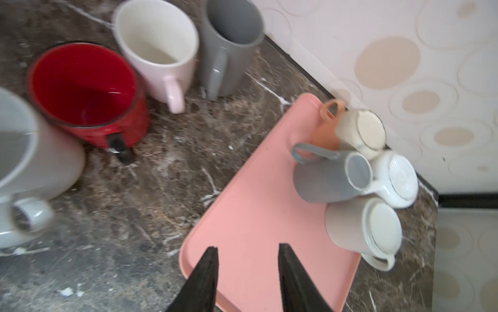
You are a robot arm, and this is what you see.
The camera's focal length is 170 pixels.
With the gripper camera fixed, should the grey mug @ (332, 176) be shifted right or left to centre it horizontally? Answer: left
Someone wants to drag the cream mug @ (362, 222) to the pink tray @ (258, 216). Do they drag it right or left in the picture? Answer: left
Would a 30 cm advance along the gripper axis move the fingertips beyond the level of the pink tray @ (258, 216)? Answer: yes
